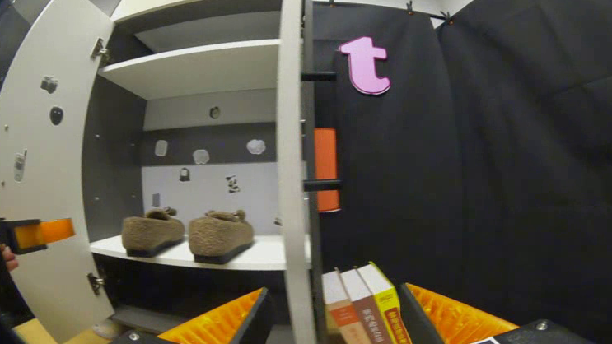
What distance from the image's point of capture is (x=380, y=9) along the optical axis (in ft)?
3.142

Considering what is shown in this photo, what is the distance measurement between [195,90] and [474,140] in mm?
1061

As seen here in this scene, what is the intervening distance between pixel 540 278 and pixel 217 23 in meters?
1.347

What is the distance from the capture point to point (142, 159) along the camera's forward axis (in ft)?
2.373

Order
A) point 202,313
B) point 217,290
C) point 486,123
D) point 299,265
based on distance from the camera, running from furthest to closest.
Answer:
point 486,123 → point 217,290 → point 202,313 → point 299,265

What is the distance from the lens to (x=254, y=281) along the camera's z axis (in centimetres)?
66.4

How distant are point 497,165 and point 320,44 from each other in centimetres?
86.1

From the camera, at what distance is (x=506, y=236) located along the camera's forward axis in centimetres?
72.7

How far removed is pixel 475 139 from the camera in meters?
0.915

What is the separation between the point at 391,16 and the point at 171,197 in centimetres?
122.0

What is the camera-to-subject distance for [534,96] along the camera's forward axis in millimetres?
591

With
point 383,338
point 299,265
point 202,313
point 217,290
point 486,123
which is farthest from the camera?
point 486,123

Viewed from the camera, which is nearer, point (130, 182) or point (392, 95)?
point (130, 182)

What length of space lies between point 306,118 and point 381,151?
0.618 metres

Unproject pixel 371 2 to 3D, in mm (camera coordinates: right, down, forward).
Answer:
(321, -1033, 1096)

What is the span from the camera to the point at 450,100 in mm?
957

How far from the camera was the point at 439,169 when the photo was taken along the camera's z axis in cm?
93.9

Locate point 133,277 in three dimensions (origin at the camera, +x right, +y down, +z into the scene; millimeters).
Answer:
(-490, 331, 555)

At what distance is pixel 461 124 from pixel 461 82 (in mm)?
220

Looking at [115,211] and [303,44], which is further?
[115,211]

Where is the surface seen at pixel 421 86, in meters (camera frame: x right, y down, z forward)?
(0.470, -0.401, 0.959)

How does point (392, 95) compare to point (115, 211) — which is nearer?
point (115, 211)

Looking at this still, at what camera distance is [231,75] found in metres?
0.635
